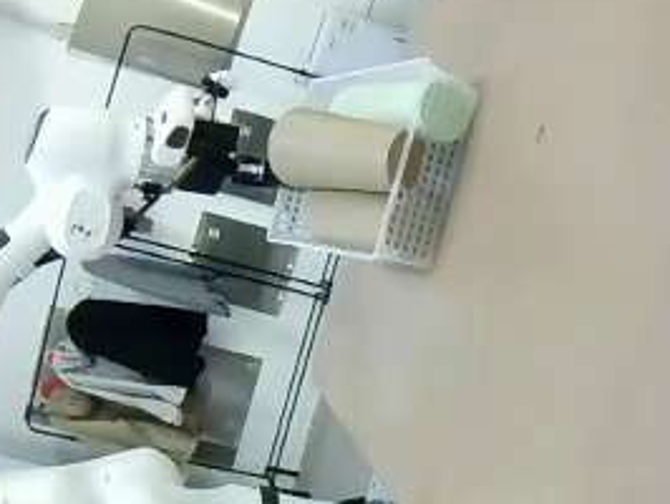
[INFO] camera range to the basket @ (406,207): 0.9 meters.
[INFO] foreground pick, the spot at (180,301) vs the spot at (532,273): The spot at (532,273).
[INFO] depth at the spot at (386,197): 0.9 meters.
